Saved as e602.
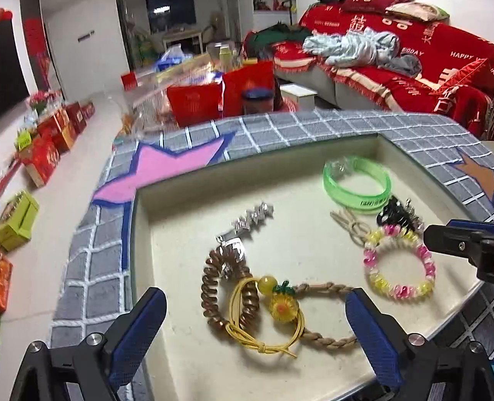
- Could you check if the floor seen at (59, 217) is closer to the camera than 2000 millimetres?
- Yes.
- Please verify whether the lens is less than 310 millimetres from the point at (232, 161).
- Yes.
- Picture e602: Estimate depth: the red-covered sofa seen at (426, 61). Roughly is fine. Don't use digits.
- One thousand fifty-five millimetres.
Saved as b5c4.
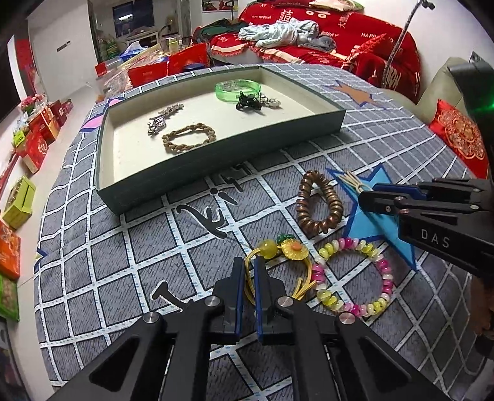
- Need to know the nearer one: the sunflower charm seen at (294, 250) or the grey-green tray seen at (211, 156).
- The sunflower charm.
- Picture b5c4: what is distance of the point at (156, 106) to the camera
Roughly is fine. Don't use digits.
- Two hundred seventy-seven millimetres.
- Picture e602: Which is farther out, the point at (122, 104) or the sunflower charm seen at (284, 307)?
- The point at (122, 104).
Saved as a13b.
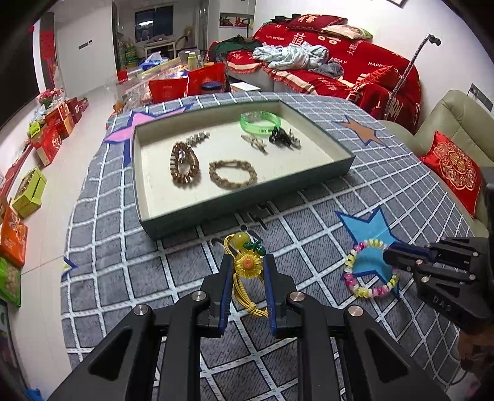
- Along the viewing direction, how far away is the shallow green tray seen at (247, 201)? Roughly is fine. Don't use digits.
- Two hundred millimetres.
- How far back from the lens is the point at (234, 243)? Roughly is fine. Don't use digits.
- One hundred thirty-one millimetres.
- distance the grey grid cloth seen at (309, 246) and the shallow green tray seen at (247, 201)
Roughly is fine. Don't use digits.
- Eighty-one millimetres.
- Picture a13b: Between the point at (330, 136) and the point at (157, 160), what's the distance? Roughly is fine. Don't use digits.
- Two hundred seventy-six millimetres.
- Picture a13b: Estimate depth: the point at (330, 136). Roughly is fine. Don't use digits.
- Two hundred seventy-nine millimetres.
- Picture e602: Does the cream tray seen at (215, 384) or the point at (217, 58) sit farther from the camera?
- The point at (217, 58).
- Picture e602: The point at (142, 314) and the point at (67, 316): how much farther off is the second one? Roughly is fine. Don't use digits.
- Sixty-seven millimetres.
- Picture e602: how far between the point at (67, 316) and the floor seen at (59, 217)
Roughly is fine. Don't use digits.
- One thousand three hundred ninety-three millimetres.
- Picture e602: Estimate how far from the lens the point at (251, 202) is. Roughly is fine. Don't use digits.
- Two hundred twenty-nine millimetres.
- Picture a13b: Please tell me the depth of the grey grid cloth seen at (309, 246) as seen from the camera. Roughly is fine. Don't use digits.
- One hundred ninety millimetres.
